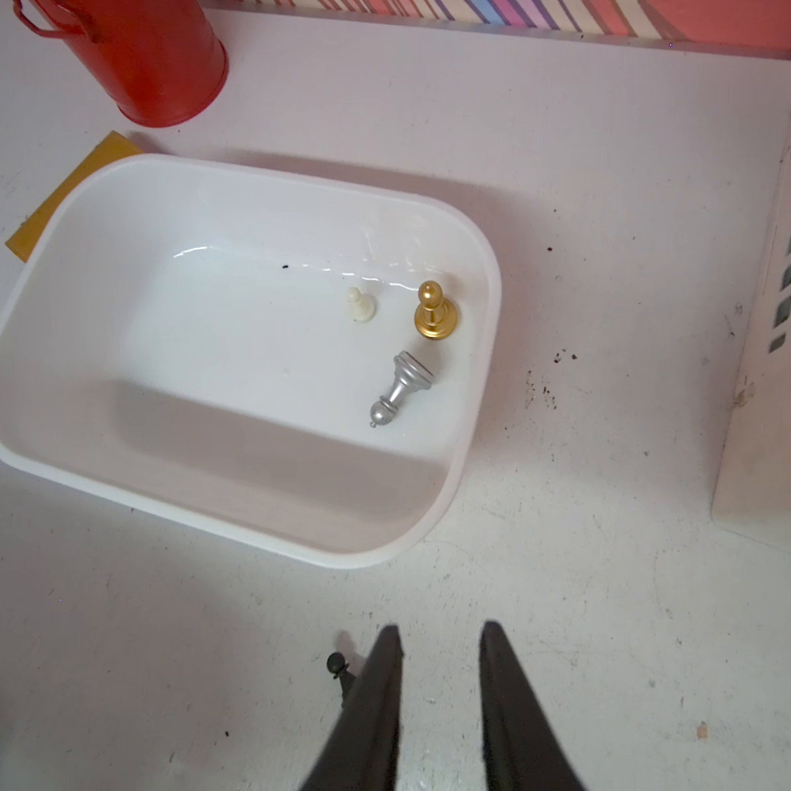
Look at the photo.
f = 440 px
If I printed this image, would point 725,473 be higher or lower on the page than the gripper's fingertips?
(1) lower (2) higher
2
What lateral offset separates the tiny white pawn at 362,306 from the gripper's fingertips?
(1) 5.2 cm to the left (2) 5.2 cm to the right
1
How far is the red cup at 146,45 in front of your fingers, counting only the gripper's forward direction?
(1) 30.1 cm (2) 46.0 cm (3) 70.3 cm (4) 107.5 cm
1
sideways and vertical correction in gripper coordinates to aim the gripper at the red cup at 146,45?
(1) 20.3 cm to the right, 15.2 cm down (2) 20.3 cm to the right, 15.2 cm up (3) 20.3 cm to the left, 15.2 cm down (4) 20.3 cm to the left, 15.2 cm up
4
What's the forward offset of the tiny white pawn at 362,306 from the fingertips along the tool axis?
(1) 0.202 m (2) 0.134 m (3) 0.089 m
1
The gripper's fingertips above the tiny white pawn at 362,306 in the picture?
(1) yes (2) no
2
